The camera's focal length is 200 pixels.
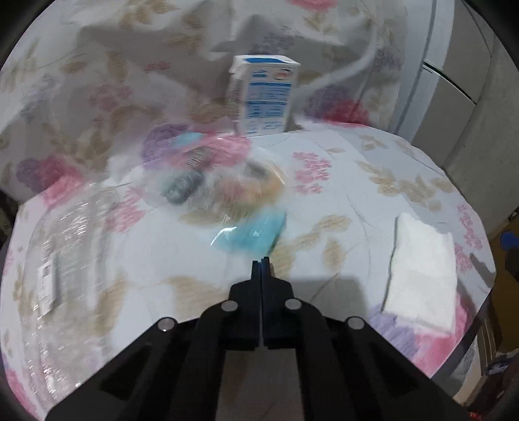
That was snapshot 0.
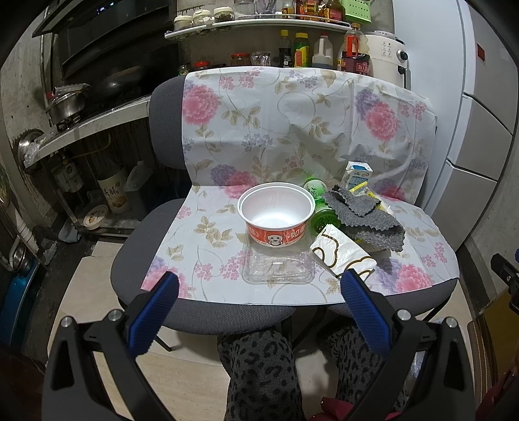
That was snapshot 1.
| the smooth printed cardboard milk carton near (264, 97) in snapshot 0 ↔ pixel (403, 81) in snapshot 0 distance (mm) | 412 |
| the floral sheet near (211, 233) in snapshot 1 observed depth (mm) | 443 |
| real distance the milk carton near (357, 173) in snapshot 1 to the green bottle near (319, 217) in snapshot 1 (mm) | 217 |
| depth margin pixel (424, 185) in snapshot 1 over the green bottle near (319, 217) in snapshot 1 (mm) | 236 |
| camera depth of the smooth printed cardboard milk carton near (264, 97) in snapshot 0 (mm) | 204 |
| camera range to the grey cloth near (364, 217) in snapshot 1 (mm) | 359 |
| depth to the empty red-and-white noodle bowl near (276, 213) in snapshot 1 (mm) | 454 |
